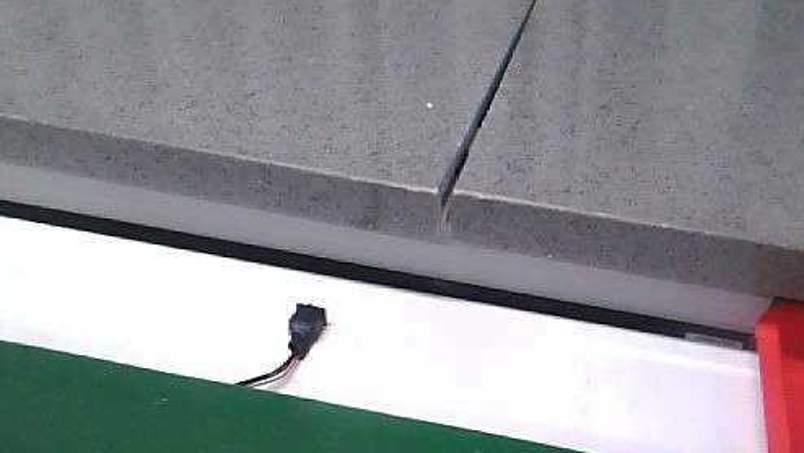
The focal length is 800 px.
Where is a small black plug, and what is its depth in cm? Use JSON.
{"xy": [310, 318], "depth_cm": 53.8}
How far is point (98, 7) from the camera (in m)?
0.689
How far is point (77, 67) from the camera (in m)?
0.607
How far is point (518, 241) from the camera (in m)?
0.523
